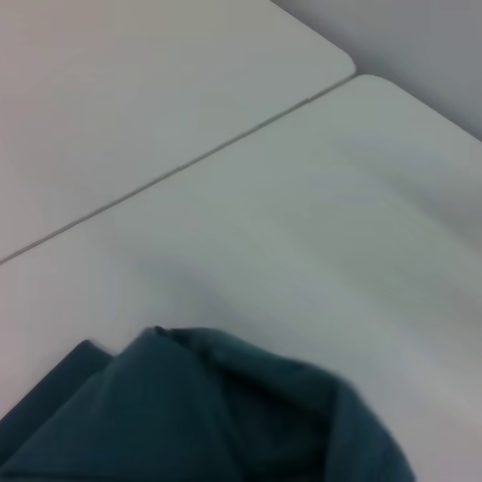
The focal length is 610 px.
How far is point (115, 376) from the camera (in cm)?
33.4
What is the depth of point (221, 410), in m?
0.334
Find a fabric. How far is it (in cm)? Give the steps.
Position in the image: (86, 360)
Endpoints: (17, 403), (40, 427)
Size in the image = √((40 - 17)² + (427 - 403)²) = 33 px
True size ≈ 1.7 cm
Depth = focal length × true size / size in the image = 610 × 1.7 / 33 = 31.4 cm
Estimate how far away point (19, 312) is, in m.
0.353
